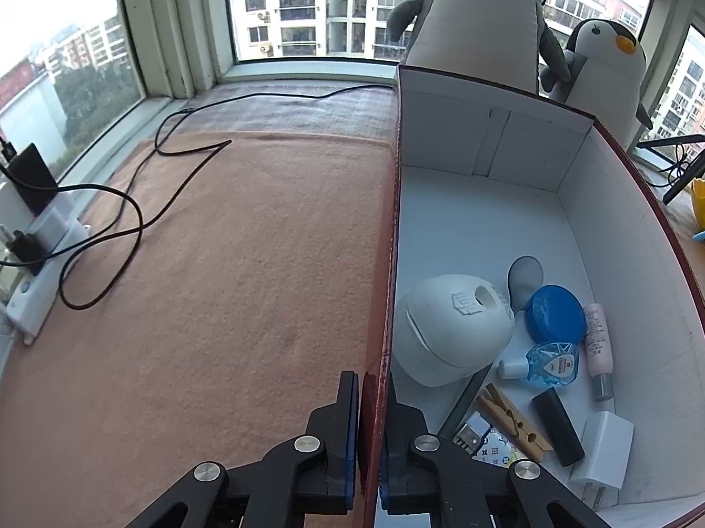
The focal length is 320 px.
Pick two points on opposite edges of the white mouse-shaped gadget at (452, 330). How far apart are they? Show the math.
True size ≈ 5.4 cm
Edges: (433, 276), (468, 377)
Size in the image = √((468 − 433)² + (377 − 276)²) = 107 px
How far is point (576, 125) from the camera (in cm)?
21.8
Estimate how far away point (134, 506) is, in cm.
13.2
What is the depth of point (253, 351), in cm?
19.3
